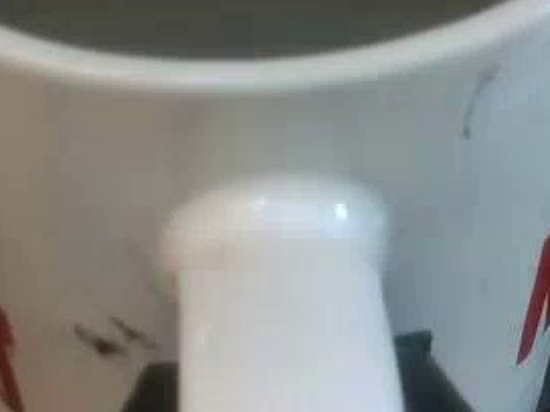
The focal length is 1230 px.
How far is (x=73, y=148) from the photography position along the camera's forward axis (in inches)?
4.04

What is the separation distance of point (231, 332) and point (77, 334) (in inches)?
1.20

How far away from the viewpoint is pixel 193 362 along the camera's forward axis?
95 mm

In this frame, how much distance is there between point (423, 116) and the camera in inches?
4.08

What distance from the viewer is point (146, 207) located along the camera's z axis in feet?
0.344

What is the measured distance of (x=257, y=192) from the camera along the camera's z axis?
103 mm

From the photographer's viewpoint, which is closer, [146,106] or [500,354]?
[146,106]

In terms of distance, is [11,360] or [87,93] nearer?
[87,93]

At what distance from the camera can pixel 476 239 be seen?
12.0cm

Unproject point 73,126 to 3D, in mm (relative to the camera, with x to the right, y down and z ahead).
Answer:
(-16, -7, 101)

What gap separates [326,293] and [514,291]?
0.136 feet

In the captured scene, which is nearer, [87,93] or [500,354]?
[87,93]

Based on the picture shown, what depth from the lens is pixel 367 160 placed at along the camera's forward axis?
105 millimetres

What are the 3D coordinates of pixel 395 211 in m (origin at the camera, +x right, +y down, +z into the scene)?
(0.011, 0.000, 0.110)

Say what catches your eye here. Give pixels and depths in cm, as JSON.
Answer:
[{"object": "mug", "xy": [114, 215], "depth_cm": 10.7}]

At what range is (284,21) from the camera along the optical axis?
180mm
